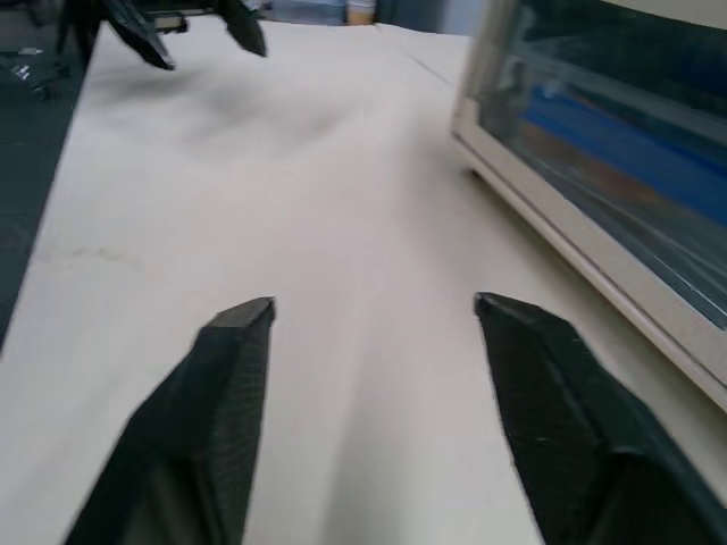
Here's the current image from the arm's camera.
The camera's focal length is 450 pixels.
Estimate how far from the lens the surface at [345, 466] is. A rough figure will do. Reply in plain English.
The surface at [345, 466] is at a depth of 16 cm.
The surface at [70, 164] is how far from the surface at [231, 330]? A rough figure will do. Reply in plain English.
The straight-line distance between the surface at [231, 330] and the surface at [70, 164] is 28 cm.
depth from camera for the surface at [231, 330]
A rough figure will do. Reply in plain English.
The camera depth at the surface at [231, 330] is 8 cm.
